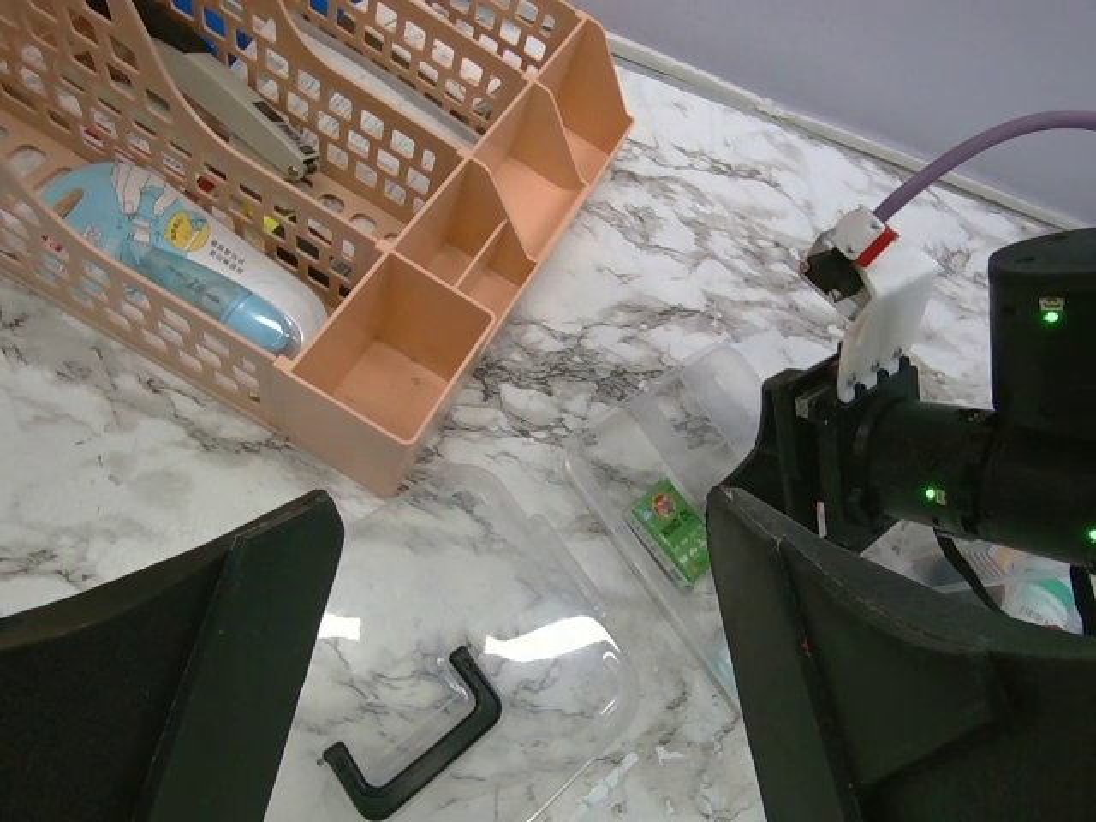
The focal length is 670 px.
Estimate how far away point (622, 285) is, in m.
0.48
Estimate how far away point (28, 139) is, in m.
0.38
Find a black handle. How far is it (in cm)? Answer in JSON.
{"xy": [370, 795], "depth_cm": 29.5}
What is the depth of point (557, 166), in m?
0.45
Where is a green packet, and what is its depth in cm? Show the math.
Location: (663, 521)
Edge pixels: (644, 497), (705, 570)
Span in pixels = √((705 - 644)² + (570 - 497)²) = 95 px
True span ≈ 5.6 cm
Distance = focal length · true span / span in pixels = 670 · 5.6 / 95 = 39.5 cm
